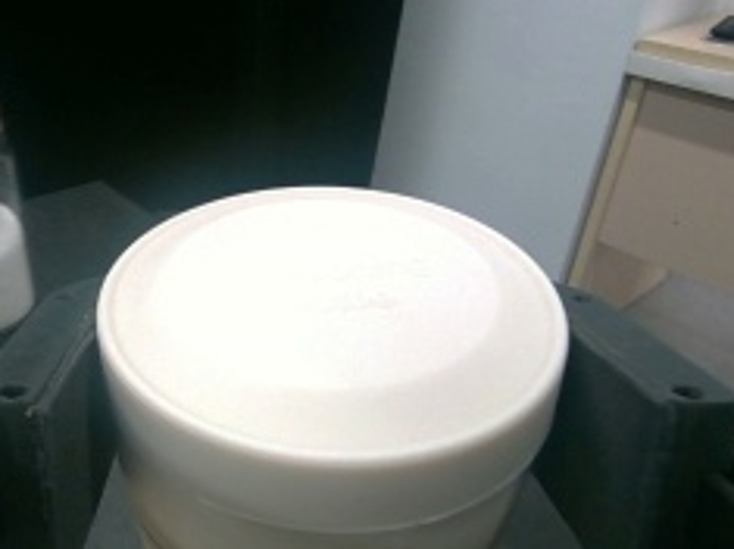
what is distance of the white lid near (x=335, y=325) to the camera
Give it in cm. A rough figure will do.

~8 centimeters

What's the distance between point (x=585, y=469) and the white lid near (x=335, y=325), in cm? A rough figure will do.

~4 centimeters

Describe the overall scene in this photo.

A white container with a smooth lid fills the foreground, with dark grey gripper parts on either side. Behind it are a very dark area, a pale bluish-grey panel and part of a beige piece of furniture on the right. Part of another white item shows at the left edge.

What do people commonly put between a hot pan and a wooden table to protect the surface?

A trivet

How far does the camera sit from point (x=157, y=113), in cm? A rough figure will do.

~139 centimeters

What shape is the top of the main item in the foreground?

Round

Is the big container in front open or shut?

It is shut, with its lid on.

